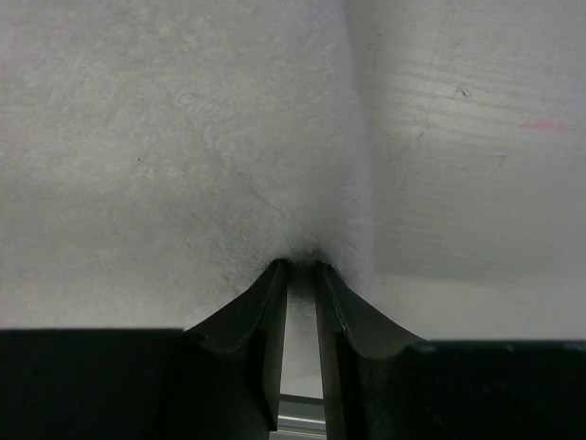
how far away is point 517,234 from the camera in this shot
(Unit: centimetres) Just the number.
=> 13.6
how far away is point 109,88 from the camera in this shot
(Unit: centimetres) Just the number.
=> 12.2
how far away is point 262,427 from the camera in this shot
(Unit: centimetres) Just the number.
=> 7.1
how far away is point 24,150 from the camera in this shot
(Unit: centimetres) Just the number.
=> 13.7
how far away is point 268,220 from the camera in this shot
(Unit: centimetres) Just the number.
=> 14.2
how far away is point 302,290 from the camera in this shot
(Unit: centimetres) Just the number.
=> 16.1
